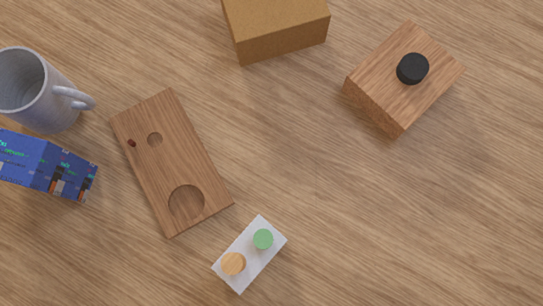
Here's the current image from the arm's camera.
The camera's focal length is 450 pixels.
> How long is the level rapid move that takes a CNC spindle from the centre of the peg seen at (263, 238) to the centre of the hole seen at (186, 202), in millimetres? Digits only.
103
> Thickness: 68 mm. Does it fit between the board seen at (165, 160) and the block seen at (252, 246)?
no
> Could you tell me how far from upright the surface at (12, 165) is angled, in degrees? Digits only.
90
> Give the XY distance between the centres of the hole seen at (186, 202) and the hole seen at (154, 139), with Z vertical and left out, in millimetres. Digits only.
87
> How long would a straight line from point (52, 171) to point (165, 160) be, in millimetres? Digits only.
129
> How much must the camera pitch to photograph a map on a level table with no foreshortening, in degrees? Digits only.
13
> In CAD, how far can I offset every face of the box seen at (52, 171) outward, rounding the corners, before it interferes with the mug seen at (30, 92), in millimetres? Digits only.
21
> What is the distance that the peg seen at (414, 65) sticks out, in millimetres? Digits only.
17
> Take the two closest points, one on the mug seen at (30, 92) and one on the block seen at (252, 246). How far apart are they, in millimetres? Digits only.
229
